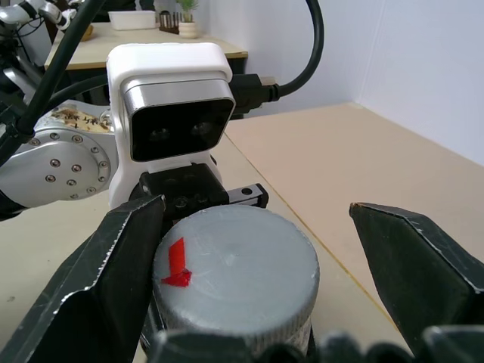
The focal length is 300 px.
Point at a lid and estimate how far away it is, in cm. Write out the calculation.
Pixel: (237, 276)
Edge pixels: (153, 262), (318, 290)
Size in the image = √((318 - 153)² + (290 - 262)²) = 167 px
Physical size ≈ 4.4 cm
Depth = focal length · physical size / size in the image = 300 · 4.4 / 167 = 7.9 cm
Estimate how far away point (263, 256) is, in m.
0.084
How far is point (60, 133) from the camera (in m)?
0.172
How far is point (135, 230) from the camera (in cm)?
7.3
